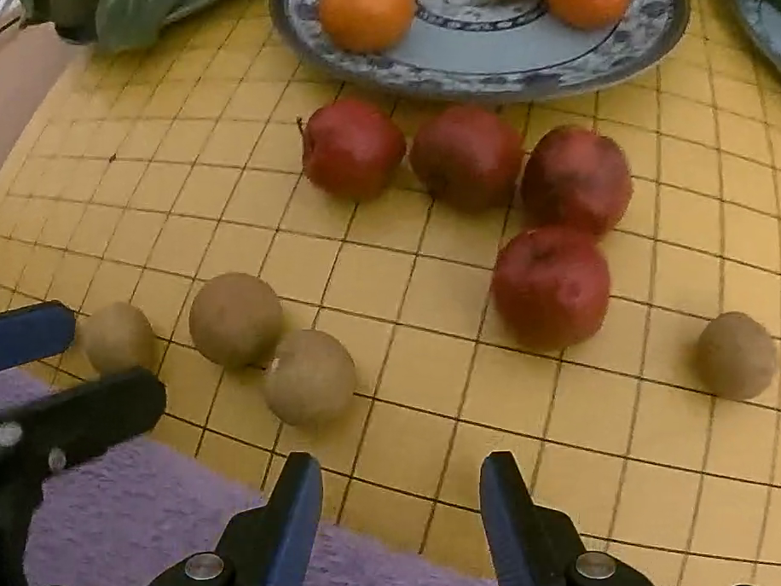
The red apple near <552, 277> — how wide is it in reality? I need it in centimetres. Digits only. 2.9
